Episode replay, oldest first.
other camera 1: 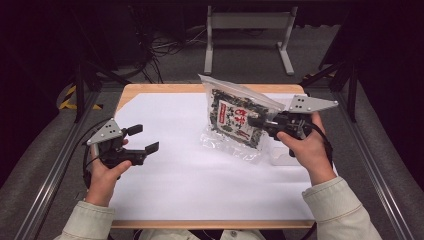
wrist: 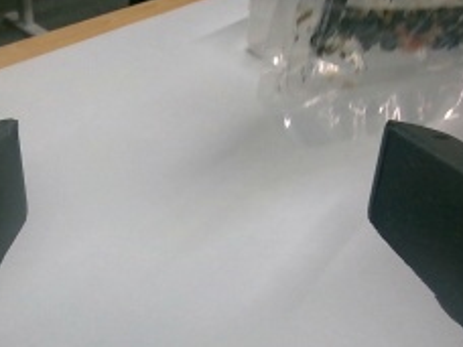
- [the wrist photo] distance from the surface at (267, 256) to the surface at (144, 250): 81 millimeters
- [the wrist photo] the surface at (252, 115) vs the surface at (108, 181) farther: the surface at (252, 115)
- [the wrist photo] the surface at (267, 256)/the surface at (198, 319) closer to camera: the surface at (198, 319)
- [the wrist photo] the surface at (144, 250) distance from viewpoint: 285 millimeters
